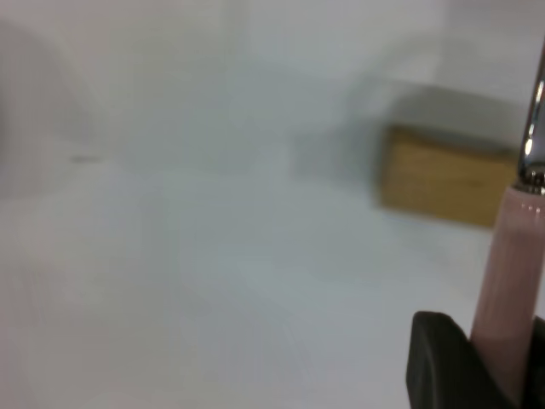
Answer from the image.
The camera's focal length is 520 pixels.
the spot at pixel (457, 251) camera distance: 0.244 m
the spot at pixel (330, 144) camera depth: 0.231 m
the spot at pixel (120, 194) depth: 0.256 m
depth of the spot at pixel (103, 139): 0.245 m
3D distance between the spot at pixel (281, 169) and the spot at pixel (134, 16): 0.090 m
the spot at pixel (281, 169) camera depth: 0.239 m
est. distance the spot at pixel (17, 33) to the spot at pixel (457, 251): 0.221 m
